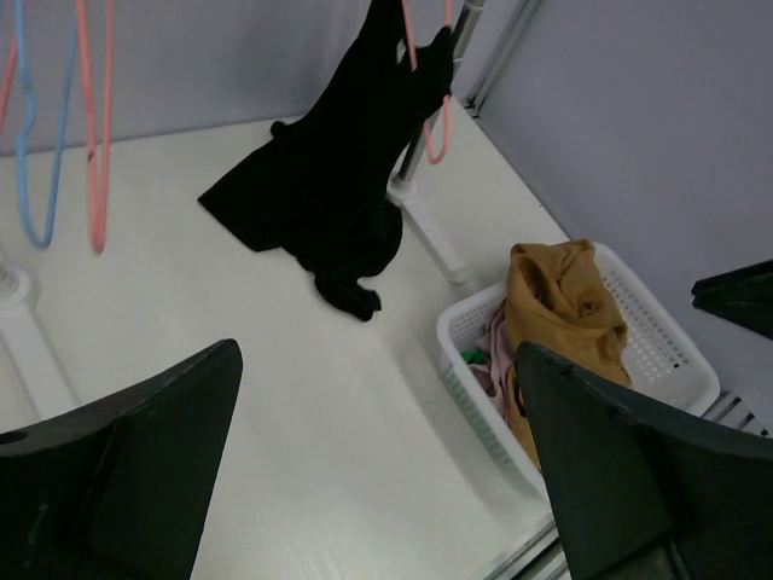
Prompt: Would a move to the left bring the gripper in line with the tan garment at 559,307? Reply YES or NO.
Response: NO

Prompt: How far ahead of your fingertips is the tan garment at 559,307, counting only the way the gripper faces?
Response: About 26.4 cm along the axis.

